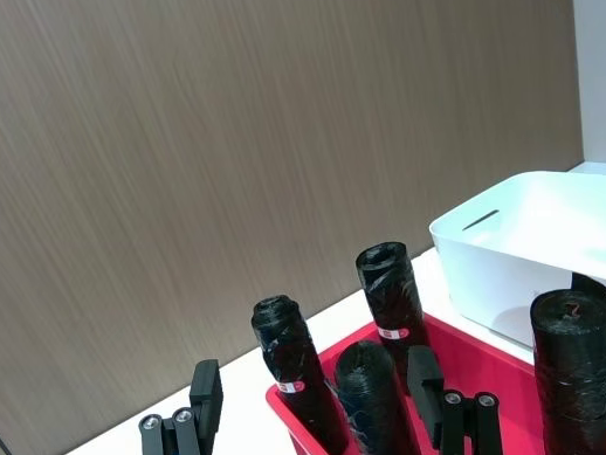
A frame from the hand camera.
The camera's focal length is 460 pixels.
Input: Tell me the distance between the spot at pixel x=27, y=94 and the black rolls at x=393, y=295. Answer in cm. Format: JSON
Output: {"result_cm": 40.4}
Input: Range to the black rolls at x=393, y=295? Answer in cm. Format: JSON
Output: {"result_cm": 39.5}
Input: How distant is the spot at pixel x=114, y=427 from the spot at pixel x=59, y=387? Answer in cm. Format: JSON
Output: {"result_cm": 8.6}
